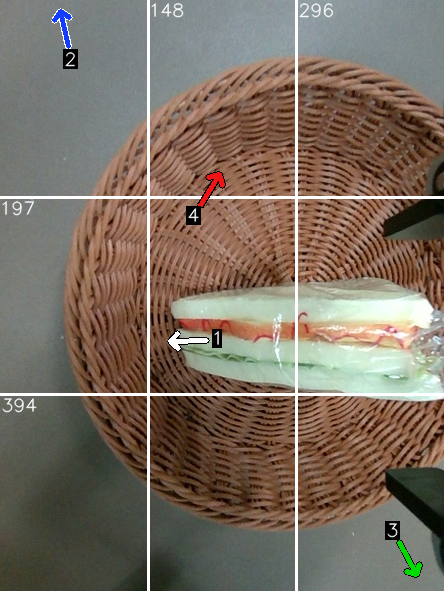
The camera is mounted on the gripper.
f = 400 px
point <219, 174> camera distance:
26.1 cm
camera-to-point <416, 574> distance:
35.2 cm
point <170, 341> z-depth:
27.0 cm
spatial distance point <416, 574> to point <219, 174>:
38.9 cm
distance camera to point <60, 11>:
24.7 cm
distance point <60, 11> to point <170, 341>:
21.6 cm
